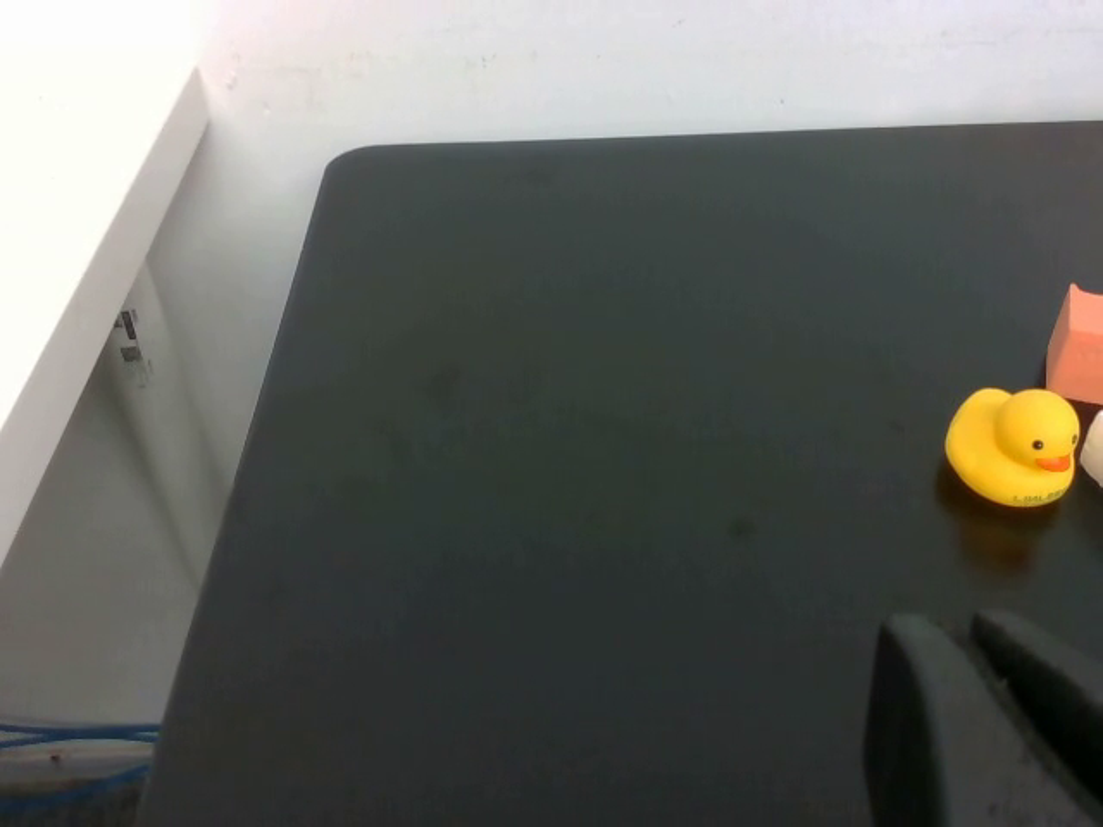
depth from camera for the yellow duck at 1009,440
~17 inches
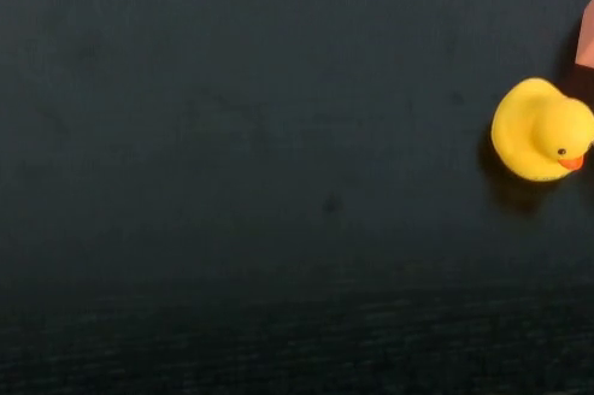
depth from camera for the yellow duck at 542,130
~15 inches
